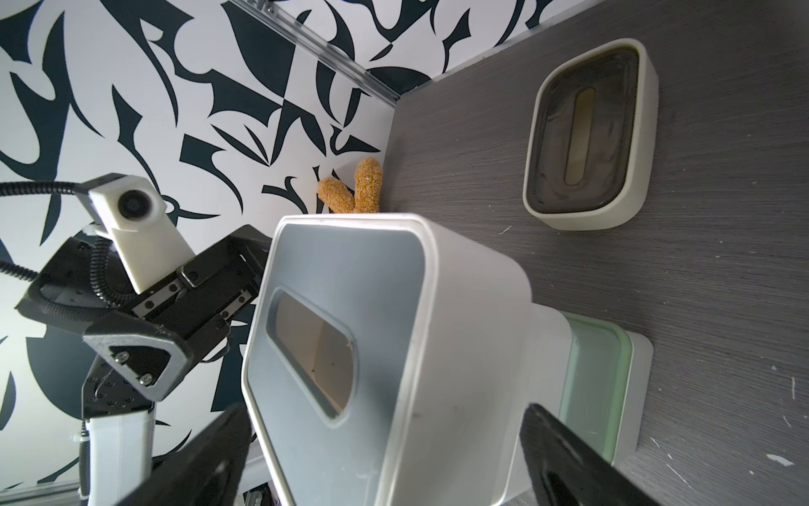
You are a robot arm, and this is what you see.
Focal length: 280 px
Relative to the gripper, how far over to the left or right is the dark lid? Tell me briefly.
Close to 9.3 inches to the right.
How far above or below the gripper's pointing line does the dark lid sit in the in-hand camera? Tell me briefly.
Just 3.0 inches up.
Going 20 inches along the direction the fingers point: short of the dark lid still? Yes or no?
No.
